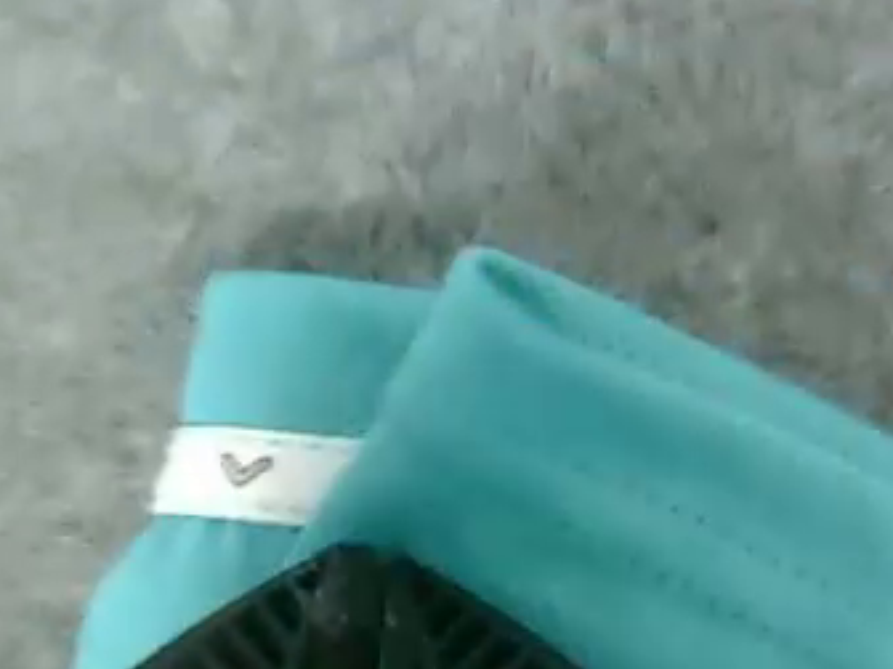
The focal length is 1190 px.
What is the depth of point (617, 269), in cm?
15.6
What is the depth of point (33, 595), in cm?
14.4
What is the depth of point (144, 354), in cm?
14.7
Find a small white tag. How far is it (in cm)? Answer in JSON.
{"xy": [224, 473], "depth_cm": 13.8}
